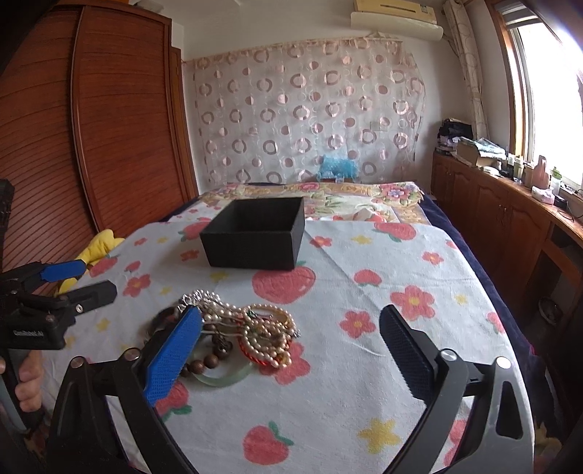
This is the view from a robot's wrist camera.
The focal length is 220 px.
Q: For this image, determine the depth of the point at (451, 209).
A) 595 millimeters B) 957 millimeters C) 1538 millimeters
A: C) 1538 millimeters
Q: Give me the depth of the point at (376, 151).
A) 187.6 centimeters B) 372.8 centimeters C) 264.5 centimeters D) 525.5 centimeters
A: A) 187.6 centimeters
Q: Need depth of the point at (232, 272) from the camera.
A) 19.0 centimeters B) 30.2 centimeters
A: B) 30.2 centimeters
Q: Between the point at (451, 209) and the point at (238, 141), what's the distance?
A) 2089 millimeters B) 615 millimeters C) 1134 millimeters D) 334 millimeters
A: A) 2089 millimeters
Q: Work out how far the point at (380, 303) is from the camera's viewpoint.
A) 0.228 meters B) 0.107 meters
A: A) 0.228 meters
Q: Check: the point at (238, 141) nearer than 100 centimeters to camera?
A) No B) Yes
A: A) No
